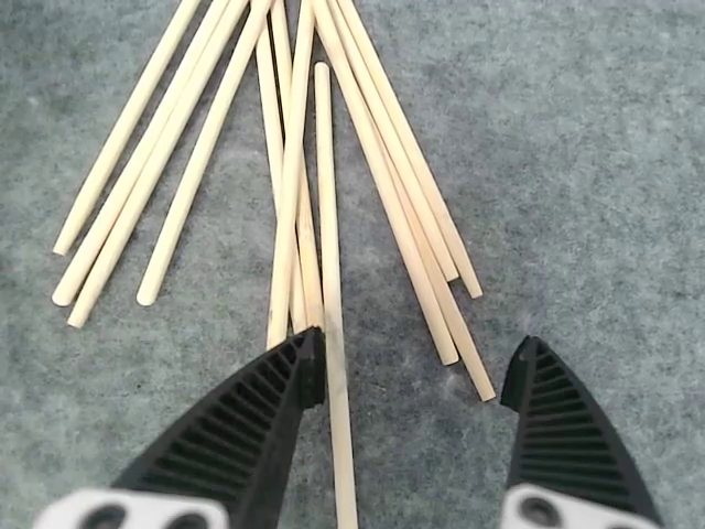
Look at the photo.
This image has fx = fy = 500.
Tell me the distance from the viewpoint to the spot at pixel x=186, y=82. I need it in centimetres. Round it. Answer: Depth: 18 cm.
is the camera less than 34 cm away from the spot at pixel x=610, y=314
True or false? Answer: true
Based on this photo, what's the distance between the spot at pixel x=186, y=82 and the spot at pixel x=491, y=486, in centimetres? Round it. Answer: Around 17 cm, point to point.
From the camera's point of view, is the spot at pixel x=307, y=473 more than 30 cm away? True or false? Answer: false
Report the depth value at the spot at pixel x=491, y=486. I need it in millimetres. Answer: About 151 mm from the camera.
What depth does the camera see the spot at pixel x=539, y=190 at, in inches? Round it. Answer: That's 7 in.
